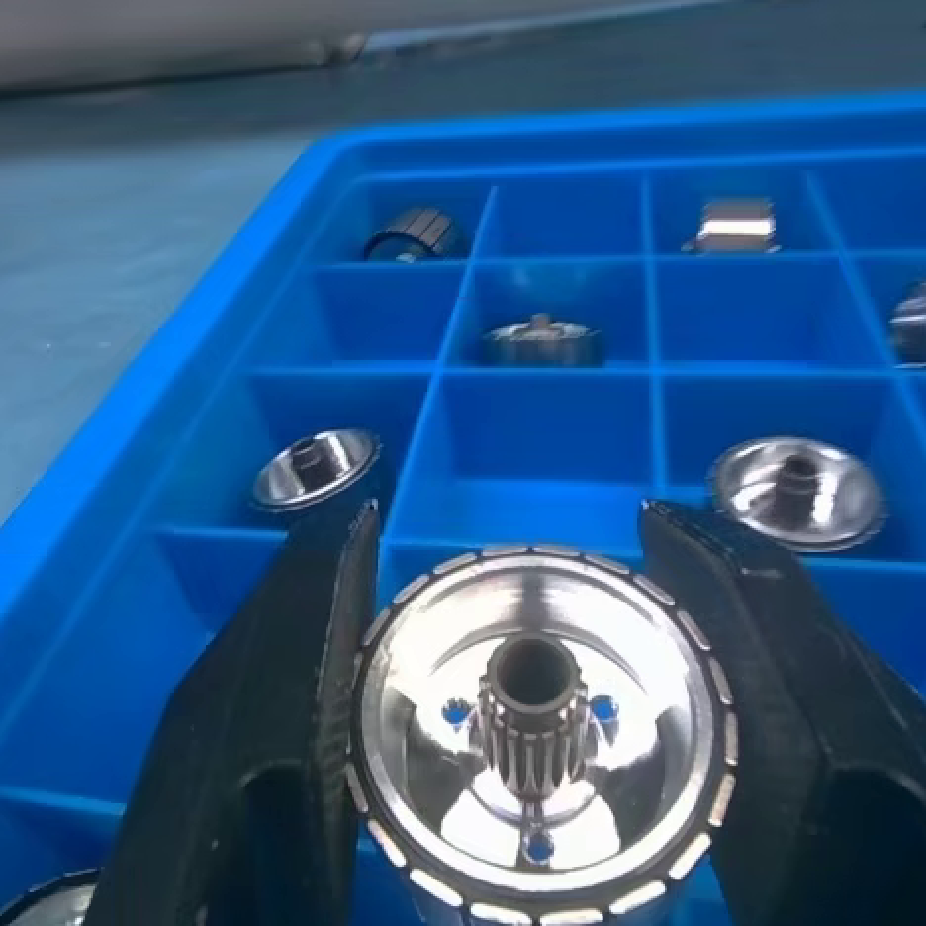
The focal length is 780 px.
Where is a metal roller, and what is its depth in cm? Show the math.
Position in the image: (531, 729)
Edge pixels: (351, 739), (737, 739)
Span in pixels = 737 − 351 = 386 px
Physical span ≈ 3.7 cm
Distance = focal length × physical span / span in pixels = 780 × 3.7 / 386 = 7.5 cm
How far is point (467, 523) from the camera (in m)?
0.188
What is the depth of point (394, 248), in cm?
25.1
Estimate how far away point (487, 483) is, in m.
0.194
